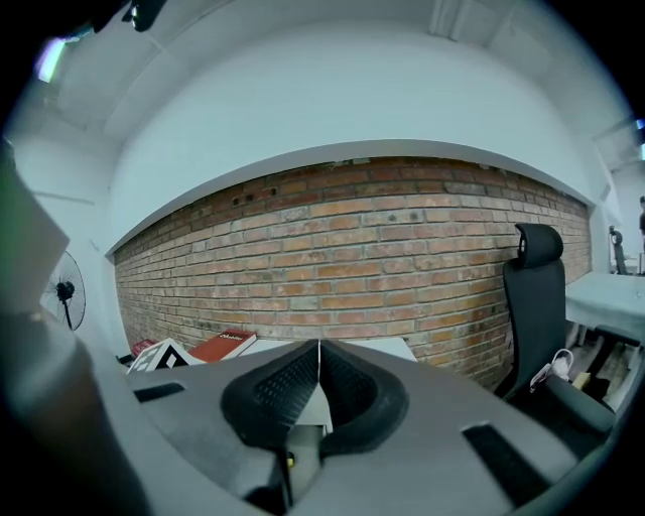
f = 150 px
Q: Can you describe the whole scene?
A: A gripper with dark fingers is in the foreground, facing a brick wall with a white wall above it. A black chair with a headrest stands on the right near a pale table, and a fan is on the left. Some red and white items lie beyond the gripper.
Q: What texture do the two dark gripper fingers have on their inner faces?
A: Their inner faces have a textured, grid-like pattern.
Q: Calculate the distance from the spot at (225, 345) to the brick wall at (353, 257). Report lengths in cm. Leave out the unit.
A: 56.2
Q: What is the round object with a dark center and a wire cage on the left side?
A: It is a fan.
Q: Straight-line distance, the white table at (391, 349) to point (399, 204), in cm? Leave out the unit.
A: 49.5
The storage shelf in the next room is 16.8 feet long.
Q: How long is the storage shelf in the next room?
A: The storage shelf in the next room is 16.8 feet long.
